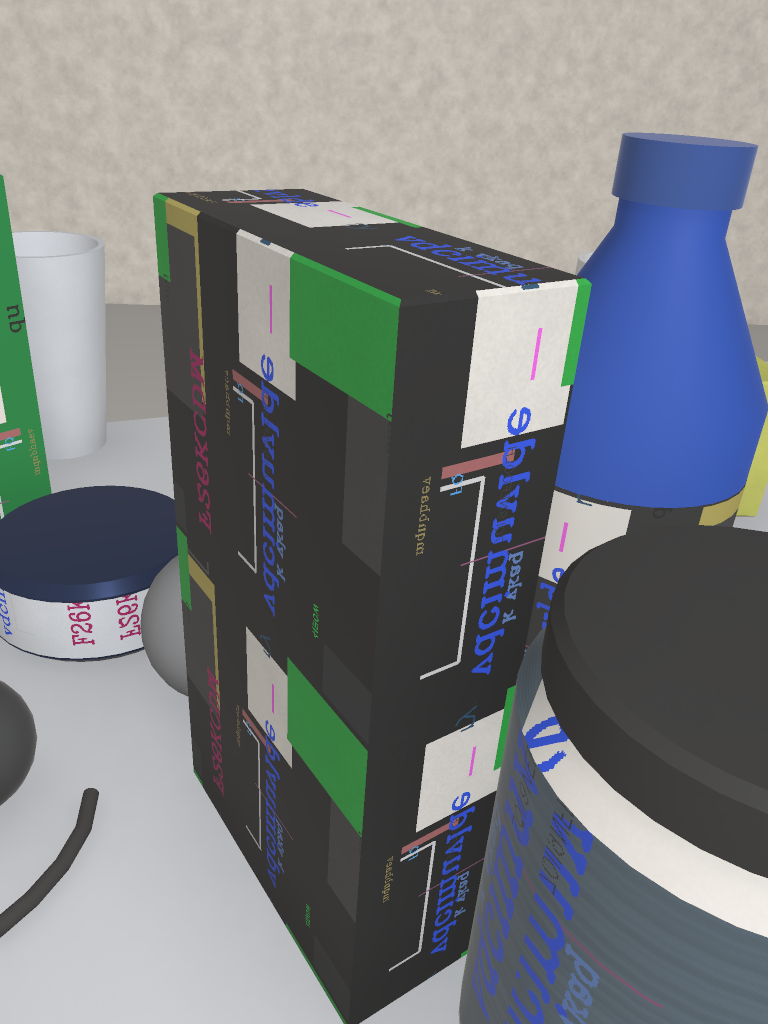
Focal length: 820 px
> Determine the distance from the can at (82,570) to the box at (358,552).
About 195 millimeters apart.
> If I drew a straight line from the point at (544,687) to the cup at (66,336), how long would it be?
Straight line: 355 millimeters.
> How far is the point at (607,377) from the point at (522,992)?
Roughly 129 millimeters in a straight line.
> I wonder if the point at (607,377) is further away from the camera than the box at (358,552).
yes
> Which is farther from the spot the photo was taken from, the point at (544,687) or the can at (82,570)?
The can at (82,570), I'd say.
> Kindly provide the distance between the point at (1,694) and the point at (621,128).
About 3548 millimeters apart.
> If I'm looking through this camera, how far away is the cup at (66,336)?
421 millimeters.
